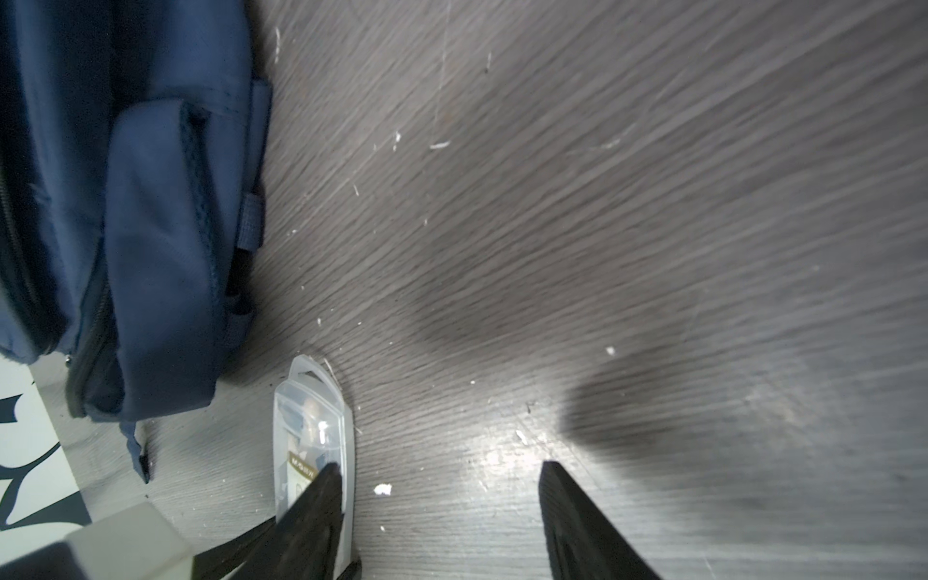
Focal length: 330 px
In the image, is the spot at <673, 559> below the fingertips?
Yes

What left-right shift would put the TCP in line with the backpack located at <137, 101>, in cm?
Left: 12.5 cm

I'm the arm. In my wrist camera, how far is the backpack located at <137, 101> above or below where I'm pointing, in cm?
Up: 9.3 cm

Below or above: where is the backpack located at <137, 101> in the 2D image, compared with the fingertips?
Above

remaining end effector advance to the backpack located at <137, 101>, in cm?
8.2 cm

